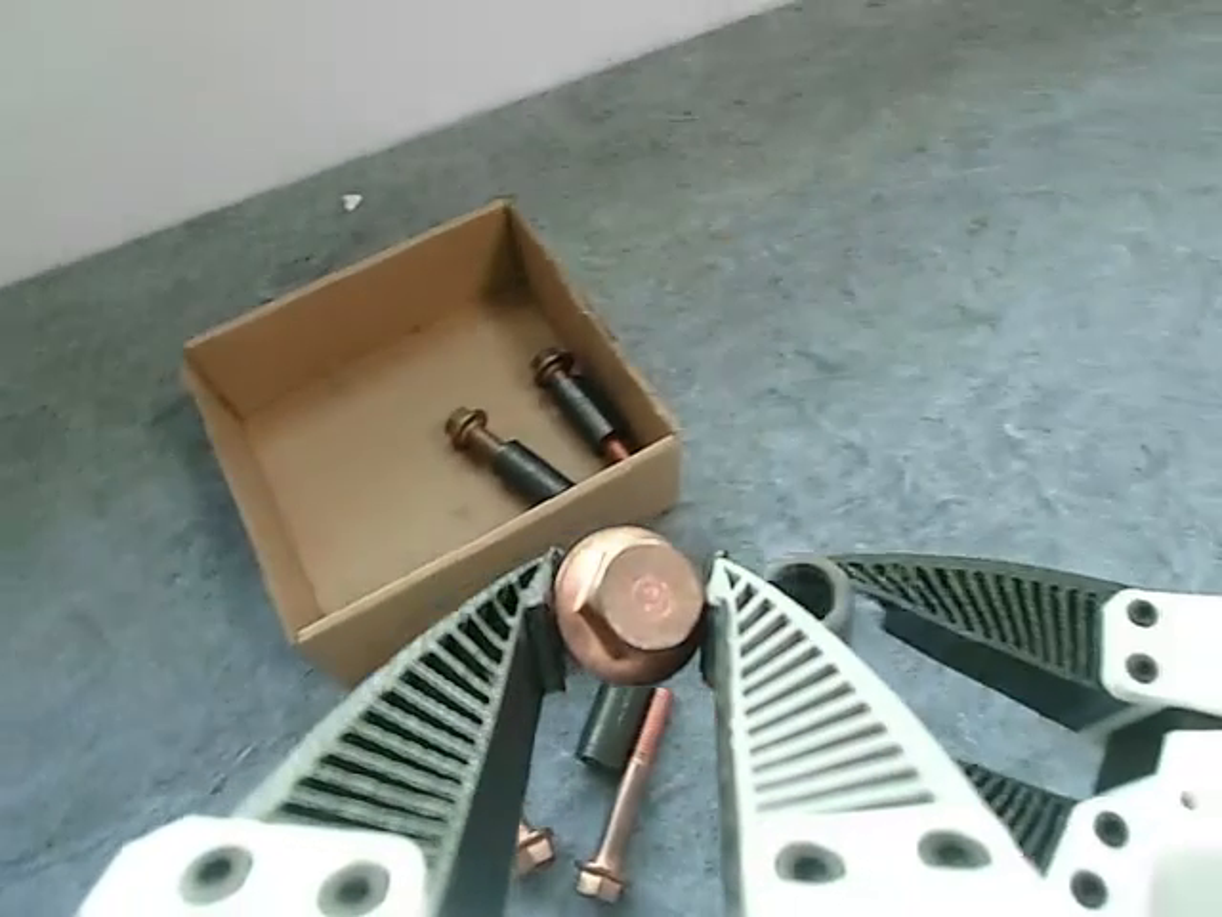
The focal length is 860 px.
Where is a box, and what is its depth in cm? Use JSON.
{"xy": [329, 390], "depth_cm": 39.4}
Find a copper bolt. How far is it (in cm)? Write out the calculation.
Location: (625, 593)
Edge pixels: (629, 528), (629, 682)
Size in pixels = 682 - 528 = 154 px
Actual size ~ 2.1 cm
Depth = focal length * actual size / size in pixels = 860 * 2.1 / 154 = 11.7 cm
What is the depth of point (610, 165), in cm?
46.5
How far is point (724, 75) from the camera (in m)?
0.495
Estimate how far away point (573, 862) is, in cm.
29.5
